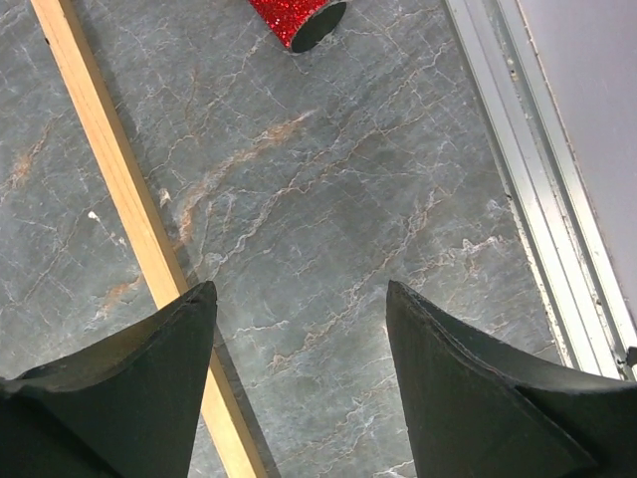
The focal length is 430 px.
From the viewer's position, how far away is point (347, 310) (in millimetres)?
247

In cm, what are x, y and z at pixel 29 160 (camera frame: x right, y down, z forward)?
(-18.1, -4.9, 26.1)

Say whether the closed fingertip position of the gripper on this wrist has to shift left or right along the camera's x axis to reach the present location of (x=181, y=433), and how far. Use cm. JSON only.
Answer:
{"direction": "left", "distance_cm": 2.8}

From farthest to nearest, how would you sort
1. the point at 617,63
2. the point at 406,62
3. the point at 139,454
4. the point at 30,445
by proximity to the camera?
1. the point at 406,62
2. the point at 617,63
3. the point at 139,454
4. the point at 30,445

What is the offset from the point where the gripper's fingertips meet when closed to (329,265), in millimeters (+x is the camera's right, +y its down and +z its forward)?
(13, -3, 97)

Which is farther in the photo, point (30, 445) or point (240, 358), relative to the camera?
point (240, 358)

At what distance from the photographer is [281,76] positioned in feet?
0.800

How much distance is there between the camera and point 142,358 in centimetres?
8.2

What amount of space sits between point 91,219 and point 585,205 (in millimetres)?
305

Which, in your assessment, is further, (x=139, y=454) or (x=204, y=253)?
(x=204, y=253)

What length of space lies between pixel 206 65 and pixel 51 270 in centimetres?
15.9

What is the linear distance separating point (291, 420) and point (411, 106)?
0.193 meters

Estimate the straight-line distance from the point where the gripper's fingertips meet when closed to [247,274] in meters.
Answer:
0.108

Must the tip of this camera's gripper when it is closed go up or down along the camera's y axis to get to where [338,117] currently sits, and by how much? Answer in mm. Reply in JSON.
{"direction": "up", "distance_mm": 86}

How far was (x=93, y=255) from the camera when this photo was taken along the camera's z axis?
0.851ft

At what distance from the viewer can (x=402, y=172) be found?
0.788 feet

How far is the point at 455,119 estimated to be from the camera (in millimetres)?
237

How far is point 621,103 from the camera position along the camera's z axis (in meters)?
0.205

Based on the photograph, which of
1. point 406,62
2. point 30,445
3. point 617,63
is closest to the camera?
point 30,445

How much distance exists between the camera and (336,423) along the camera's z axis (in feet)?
0.821

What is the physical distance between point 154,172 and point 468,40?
19.5 centimetres

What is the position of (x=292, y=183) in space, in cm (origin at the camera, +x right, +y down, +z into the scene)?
(-1.5, -3.2, 24.6)

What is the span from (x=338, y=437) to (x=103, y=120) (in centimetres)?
23.2

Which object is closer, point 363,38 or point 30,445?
point 30,445

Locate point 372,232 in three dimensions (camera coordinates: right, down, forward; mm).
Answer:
(30, -4, 243)

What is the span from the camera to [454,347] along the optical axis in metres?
0.089

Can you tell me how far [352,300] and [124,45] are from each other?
0.202 metres
